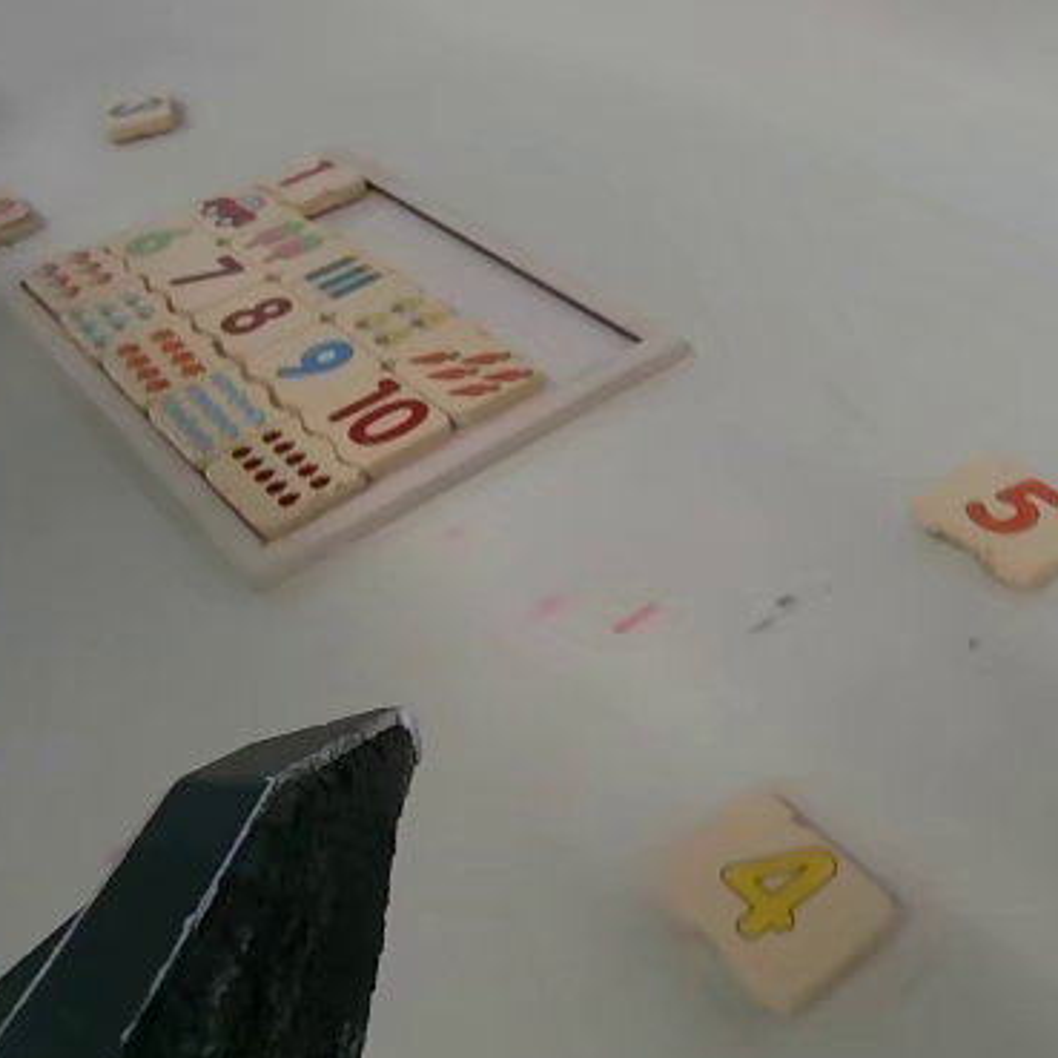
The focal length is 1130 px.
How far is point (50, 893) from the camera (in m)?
0.203
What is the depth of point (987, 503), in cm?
24.4
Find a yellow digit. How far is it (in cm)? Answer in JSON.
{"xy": [781, 881], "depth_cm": 18.8}
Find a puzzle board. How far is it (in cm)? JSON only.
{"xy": [391, 336], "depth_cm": 30.9}
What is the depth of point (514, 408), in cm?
28.6
